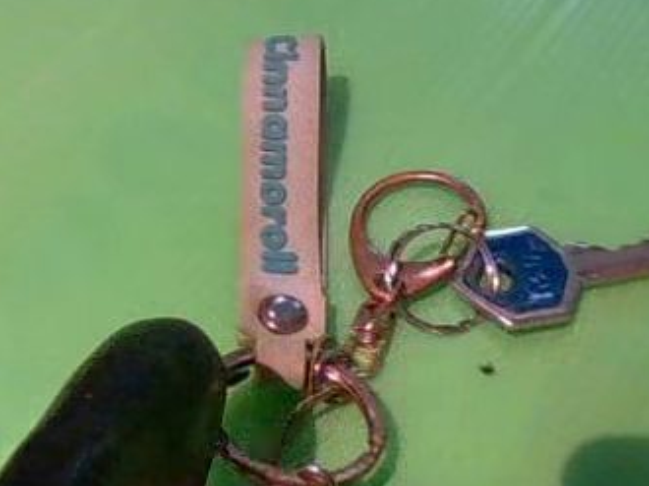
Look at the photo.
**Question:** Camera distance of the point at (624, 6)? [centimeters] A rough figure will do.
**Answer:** 17 centimeters

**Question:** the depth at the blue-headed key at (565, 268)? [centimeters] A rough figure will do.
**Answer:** 13 centimeters

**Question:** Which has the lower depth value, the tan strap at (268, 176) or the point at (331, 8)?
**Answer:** The tan strap at (268, 176)

